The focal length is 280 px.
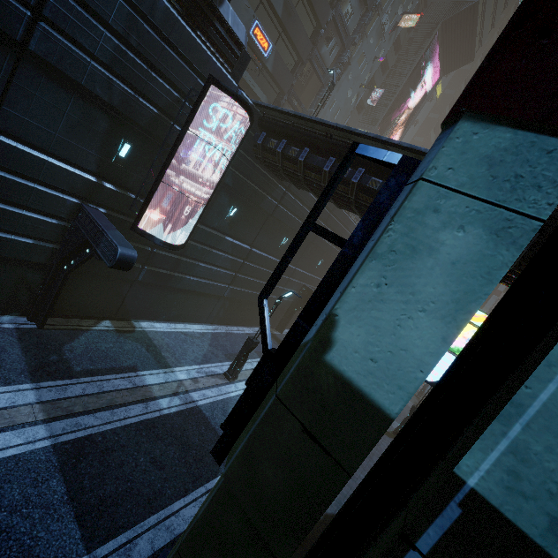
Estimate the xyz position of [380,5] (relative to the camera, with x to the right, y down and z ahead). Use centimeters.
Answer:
(1121, -3002, 3106)

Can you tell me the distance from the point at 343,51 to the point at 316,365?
3632 centimetres

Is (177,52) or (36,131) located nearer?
(36,131)

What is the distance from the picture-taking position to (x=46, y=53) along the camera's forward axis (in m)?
7.56

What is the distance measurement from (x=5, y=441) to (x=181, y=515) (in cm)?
474

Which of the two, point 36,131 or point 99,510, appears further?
point 36,131

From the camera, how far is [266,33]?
2086 cm

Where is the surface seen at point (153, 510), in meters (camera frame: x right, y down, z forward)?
(-3.24, 5.98, 7.27)

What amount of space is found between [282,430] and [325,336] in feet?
2.69

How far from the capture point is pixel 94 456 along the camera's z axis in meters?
7.63

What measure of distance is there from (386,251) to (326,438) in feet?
4.71

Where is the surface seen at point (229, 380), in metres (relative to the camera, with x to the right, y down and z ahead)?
(-2.51, 5.10, 14.23)

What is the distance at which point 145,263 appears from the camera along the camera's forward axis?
13.2 metres

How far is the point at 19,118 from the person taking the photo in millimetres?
7999

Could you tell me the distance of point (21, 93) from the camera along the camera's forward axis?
306 inches

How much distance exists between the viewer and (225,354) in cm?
1659

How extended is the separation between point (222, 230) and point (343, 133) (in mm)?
7901

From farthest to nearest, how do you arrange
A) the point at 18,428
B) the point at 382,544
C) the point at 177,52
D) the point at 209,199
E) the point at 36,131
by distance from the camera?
the point at 209,199 > the point at 177,52 > the point at 36,131 > the point at 18,428 > the point at 382,544

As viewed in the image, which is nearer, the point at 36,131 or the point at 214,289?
the point at 36,131

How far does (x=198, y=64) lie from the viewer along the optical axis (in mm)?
10245

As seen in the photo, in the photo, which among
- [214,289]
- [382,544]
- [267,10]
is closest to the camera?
[382,544]

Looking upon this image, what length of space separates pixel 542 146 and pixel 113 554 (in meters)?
9.59

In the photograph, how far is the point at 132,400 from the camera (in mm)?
9955
